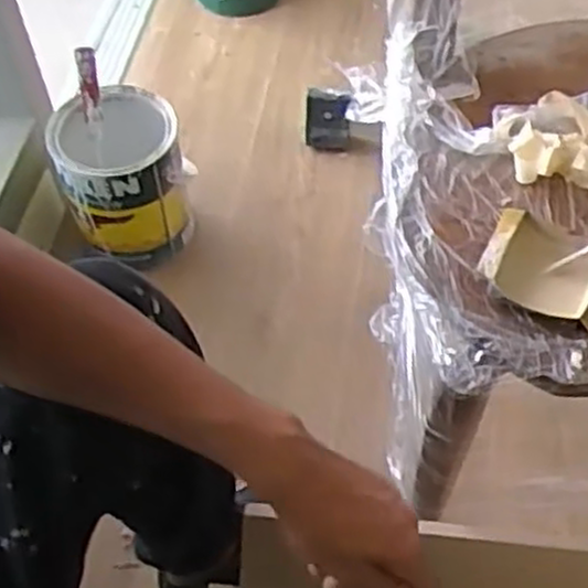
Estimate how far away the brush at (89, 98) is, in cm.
112.1
